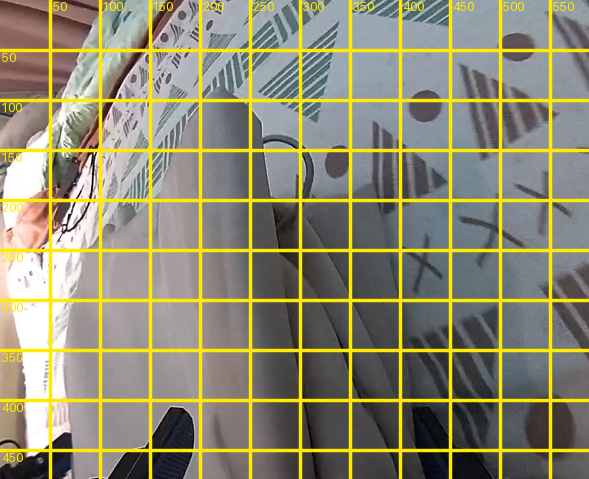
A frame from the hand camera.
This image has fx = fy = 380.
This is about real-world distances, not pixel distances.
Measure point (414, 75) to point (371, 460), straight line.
13.2 centimetres
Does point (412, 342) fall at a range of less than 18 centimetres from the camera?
yes
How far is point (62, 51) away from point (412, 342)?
169.8 centimetres
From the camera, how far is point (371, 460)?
7.6 centimetres
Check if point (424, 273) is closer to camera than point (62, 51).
yes
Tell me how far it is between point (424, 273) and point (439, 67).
8.0 centimetres
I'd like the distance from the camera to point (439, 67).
12.4 centimetres
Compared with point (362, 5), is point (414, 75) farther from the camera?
no
